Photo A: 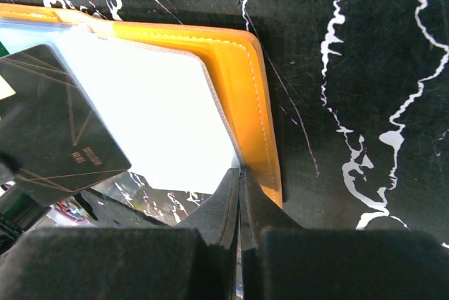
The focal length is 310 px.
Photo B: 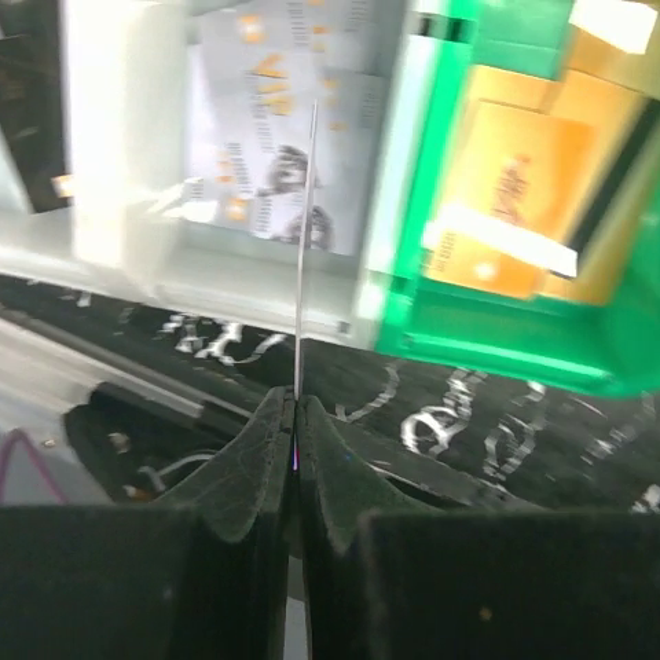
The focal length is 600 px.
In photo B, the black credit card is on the left.
